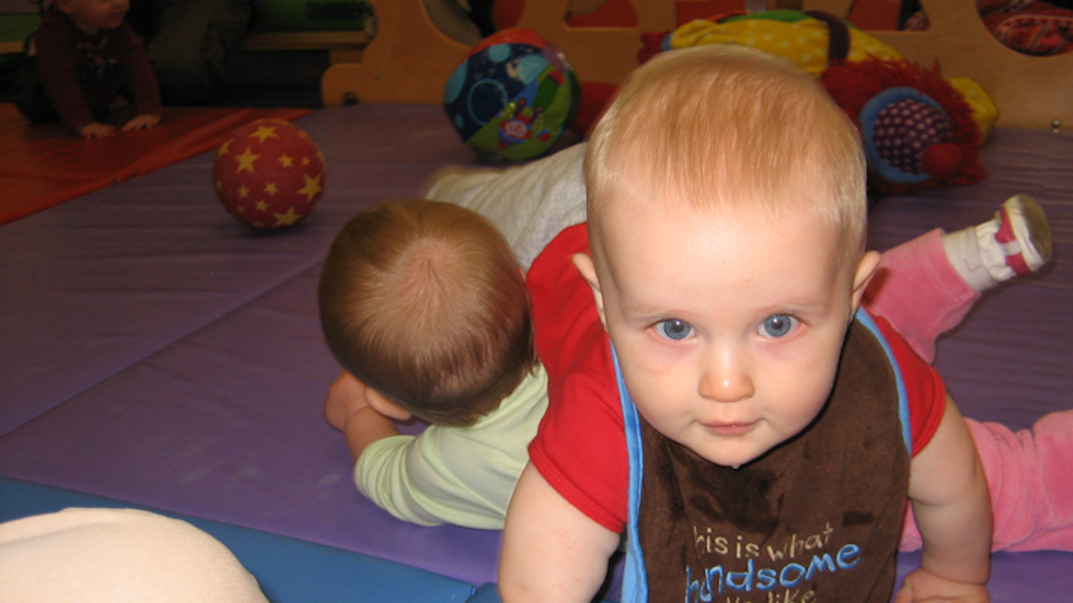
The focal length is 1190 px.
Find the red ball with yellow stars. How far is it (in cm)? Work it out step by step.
Location: (270, 174)
Edges: (214, 171), (326, 177)
Size in the image = √((326 − 214)² + (177 − 171)²) = 112 px
Actual size ≈ 13.1 cm
Depth = focal length × actual size ÷ size in the image = 1190 × 13.1 ÷ 112 = 139.2 cm
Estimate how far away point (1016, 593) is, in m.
0.874
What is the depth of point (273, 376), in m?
1.125
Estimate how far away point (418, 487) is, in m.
0.935
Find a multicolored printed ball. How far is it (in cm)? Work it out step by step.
Location: (513, 95)
Edges: (457, 130), (567, 62)
Size in the image = √((567 − 457)² + (130 − 62)²) = 129 px
Actual size ≈ 16.7 cm
Depth = focal length × actual size ÷ size in the image = 1190 × 16.7 ÷ 129 = 154.1 cm
